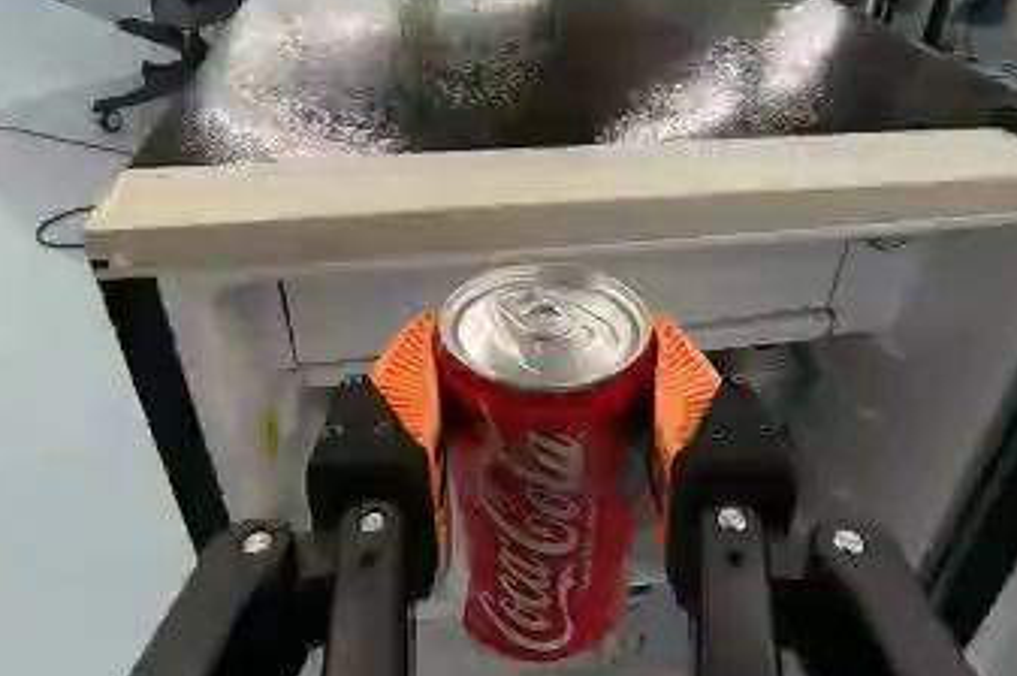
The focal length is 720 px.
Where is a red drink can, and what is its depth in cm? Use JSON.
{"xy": [541, 342], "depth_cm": 18.0}
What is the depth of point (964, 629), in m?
0.46
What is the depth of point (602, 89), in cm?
40.4
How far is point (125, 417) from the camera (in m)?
1.22
